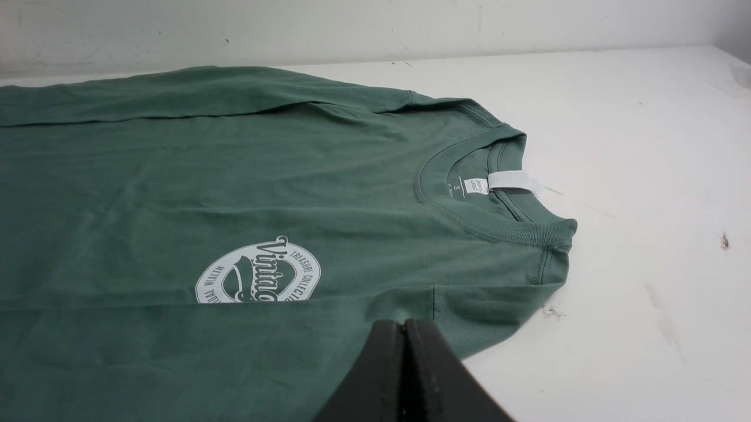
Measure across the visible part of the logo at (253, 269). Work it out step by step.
Physical size ≈ 7.9 cm
Opposite edges: (205, 271), (319, 267)
Size in the image = √((319 − 205)² + (271 − 267)²) = 114 px
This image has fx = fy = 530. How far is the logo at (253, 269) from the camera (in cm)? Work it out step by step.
Depth = focal length × physical size / size in the image = 530 × 7.9 / 114 = 36.7 cm
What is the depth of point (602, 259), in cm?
36.8
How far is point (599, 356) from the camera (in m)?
0.297
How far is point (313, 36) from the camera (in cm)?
71.7
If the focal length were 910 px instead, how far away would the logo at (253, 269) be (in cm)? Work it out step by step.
Depth = focal length × physical size / size in the image = 910 × 7.9 / 114 = 63.1 cm
